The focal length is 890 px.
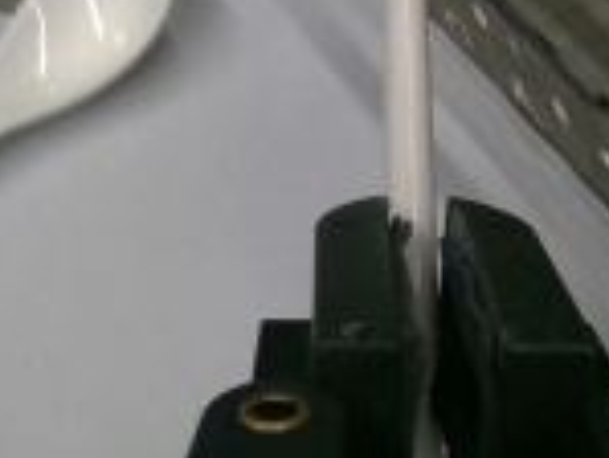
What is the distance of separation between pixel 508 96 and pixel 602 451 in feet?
0.56

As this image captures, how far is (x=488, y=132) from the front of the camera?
0.726 ft

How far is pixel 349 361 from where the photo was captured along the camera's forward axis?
0.07m

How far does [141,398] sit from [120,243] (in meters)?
0.04

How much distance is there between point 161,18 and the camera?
0.23m

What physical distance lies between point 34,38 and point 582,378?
208 mm

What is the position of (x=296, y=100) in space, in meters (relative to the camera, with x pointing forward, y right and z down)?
(0.233, -0.002, -0.034)

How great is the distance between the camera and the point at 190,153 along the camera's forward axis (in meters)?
0.23

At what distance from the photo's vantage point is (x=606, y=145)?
0.19 m

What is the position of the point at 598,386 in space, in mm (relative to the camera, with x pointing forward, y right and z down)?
(71, 24, 13)

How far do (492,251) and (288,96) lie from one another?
0.15 meters

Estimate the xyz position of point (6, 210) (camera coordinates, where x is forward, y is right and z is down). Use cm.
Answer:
(22.7, -7.5, -0.5)

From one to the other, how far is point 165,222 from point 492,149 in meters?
0.08

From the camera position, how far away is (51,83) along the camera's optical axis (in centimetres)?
24.1

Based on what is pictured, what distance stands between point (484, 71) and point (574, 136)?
0.04 m

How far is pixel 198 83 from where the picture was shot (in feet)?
0.78

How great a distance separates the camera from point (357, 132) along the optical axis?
226mm

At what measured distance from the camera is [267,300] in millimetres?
207
